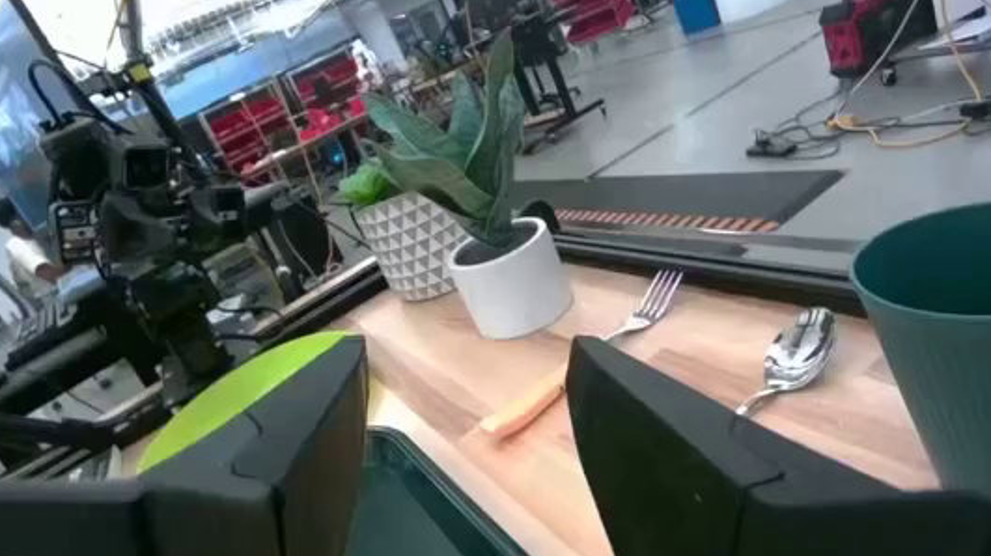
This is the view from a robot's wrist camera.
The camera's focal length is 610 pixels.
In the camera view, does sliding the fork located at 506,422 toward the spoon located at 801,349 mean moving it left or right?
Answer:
right
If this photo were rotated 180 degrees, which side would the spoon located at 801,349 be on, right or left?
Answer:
left
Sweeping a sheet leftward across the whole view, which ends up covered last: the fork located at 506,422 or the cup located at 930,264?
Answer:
the fork
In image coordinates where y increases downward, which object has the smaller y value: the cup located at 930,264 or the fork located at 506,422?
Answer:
the cup
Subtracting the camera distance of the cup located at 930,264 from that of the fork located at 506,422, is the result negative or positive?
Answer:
positive
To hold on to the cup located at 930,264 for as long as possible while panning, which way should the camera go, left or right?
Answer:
right
